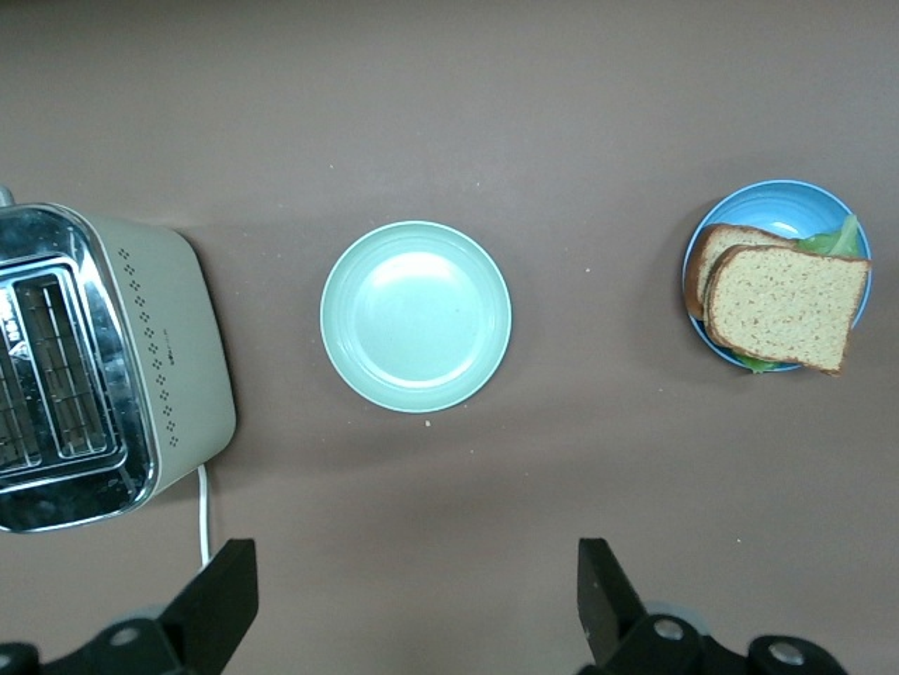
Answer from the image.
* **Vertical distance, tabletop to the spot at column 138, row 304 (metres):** 0.149
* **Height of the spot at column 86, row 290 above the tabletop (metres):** 0.182
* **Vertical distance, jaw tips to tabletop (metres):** 0.431
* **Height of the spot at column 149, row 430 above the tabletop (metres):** 0.174
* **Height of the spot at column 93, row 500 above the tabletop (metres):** 0.181
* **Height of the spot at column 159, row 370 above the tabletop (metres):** 0.145
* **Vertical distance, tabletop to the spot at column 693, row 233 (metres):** 0.000
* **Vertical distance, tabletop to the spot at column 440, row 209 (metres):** 0.000
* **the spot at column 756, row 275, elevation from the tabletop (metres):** 0.067
